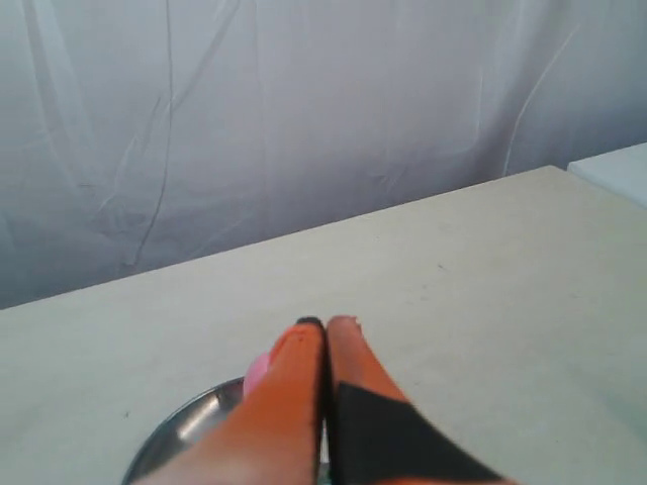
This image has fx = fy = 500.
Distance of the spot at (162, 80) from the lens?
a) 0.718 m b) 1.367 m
a) 0.718 m
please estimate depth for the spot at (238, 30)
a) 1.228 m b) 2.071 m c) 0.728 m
c) 0.728 m
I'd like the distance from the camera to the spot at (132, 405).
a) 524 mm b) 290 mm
a) 524 mm
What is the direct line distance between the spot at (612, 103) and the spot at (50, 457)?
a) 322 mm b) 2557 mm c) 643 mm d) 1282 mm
d) 1282 mm
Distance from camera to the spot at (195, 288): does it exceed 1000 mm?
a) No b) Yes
a) No
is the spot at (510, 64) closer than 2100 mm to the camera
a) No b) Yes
b) Yes
